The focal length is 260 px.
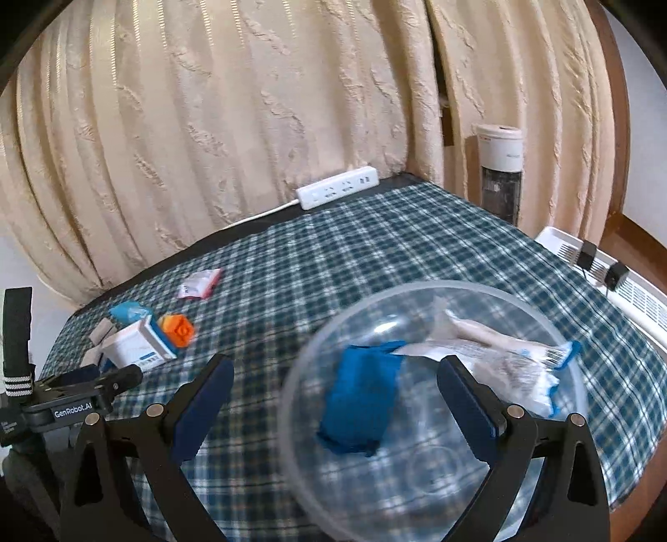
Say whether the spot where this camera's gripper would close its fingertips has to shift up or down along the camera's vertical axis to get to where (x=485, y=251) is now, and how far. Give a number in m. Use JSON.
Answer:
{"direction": "up", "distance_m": 0.076}

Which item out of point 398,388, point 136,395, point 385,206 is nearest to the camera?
point 398,388

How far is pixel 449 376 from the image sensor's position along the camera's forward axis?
0.304 ft

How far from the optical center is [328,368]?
8.17 inches

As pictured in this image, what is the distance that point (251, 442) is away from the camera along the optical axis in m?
0.18

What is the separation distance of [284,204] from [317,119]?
0.21 metres

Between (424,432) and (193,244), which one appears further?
(193,244)

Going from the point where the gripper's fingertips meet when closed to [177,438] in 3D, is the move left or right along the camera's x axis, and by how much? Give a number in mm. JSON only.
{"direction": "left", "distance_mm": 48}

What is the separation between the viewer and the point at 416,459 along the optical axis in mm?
141

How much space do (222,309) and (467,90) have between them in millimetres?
729

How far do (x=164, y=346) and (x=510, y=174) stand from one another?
738 mm

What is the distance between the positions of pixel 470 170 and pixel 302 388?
0.61 metres

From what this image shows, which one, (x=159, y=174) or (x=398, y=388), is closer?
(x=398, y=388)

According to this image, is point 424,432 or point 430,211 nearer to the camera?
point 424,432

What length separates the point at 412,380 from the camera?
0.629ft

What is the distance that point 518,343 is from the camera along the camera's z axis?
0.14 m

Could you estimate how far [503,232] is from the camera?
308 millimetres

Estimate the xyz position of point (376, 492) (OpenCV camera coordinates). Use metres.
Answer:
(0.029, 0.142, 0.129)

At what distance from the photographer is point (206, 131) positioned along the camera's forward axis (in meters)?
0.41

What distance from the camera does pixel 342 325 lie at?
0.22m

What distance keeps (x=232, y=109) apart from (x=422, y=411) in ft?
1.87

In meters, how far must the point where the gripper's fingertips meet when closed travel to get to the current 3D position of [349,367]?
0.07

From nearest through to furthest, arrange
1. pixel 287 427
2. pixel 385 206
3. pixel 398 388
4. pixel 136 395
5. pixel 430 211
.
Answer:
pixel 287 427 < pixel 398 388 < pixel 136 395 < pixel 430 211 < pixel 385 206

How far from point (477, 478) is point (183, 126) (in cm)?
65.4

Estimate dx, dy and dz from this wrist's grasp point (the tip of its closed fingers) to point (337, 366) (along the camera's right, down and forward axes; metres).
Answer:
(0.002, 0.036, 0.084)

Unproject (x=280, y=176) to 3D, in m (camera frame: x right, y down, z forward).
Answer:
(-0.118, -0.233, 0.523)

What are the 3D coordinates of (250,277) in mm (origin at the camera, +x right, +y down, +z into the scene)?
(-128, -7, 379)
